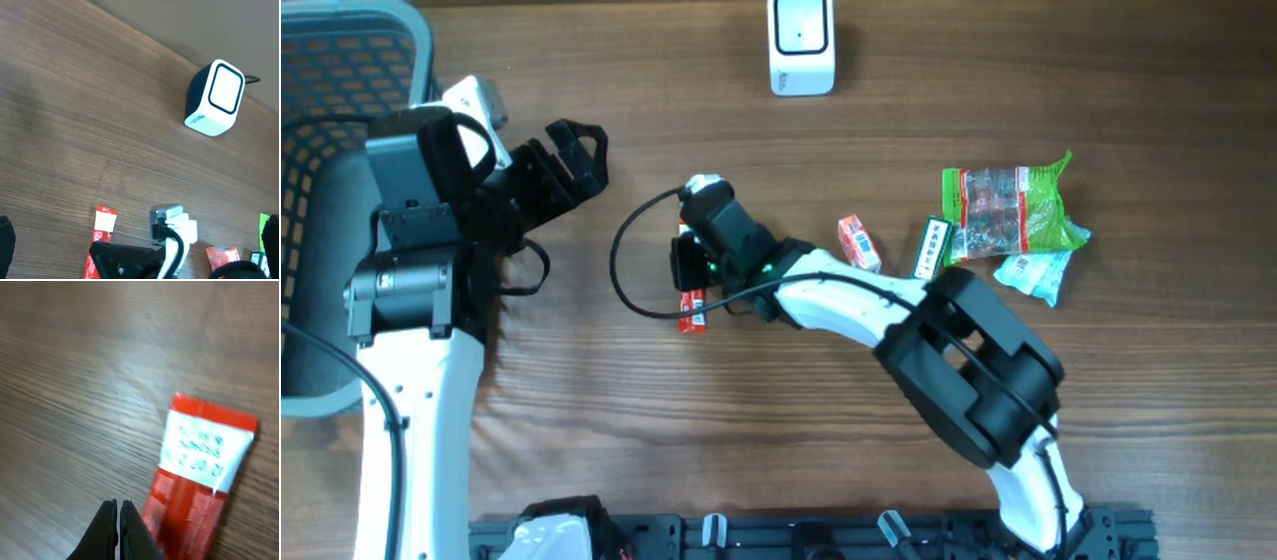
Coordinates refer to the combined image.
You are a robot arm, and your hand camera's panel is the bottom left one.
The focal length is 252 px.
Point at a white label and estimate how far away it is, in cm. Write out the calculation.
Location: (201, 475)
Edges: (163, 442), (239, 463)
Size in pixels = sqrt((239 - 163)**2 + (463 - 442)**2) = 79 px
Actual size ~ 3.1 cm
Distance = focal length * actual size / size in pixels = 252 * 3.1 / 79 = 9.9 cm
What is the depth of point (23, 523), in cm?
15.0
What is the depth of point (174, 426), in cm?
10.7
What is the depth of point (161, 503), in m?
0.10
